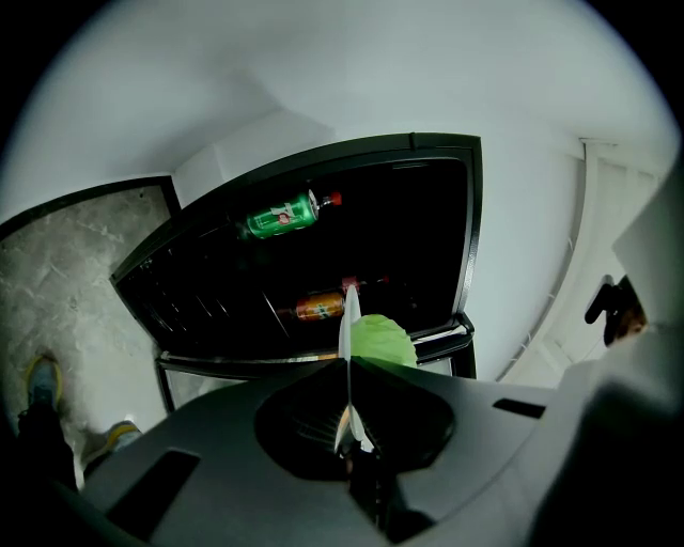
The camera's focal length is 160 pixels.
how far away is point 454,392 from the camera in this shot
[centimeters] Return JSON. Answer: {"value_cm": 4.3}
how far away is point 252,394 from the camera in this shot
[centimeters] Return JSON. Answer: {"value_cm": 4.4}
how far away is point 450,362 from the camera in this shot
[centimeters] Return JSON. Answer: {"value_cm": 28.8}
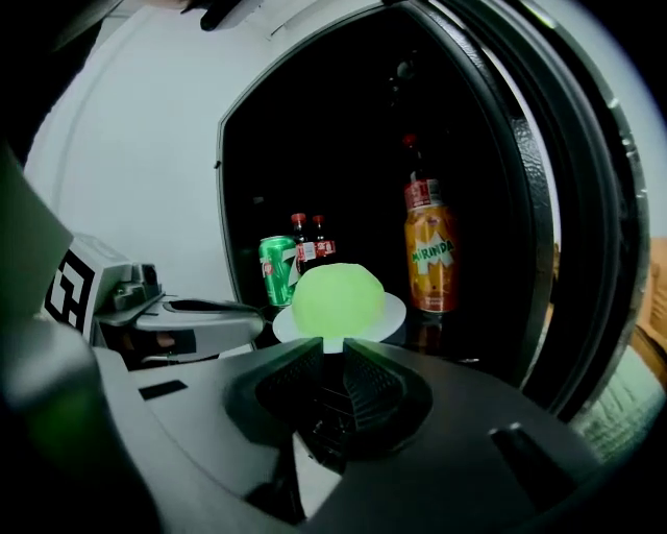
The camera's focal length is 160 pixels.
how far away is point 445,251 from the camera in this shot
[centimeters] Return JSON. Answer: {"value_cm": 12.7}
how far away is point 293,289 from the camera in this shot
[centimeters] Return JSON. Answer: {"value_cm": 24.3}
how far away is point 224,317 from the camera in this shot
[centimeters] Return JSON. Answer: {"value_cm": 11.3}
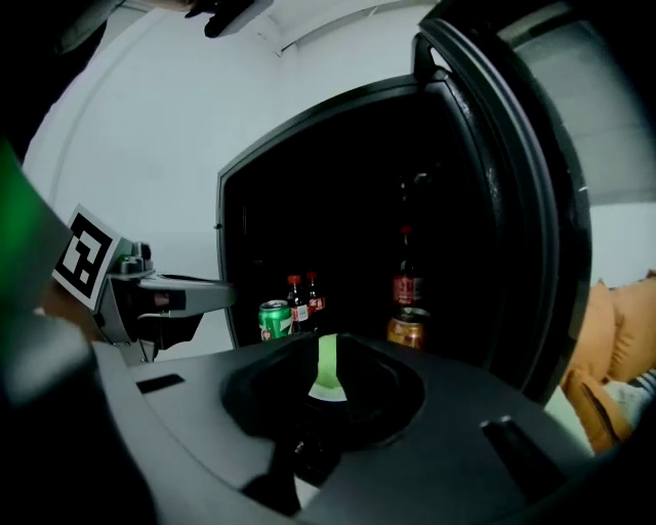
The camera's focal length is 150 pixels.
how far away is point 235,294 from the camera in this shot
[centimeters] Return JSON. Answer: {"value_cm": 16.9}
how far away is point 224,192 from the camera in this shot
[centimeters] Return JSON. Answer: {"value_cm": 23.4}
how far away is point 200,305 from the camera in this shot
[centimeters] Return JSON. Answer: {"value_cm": 12.6}
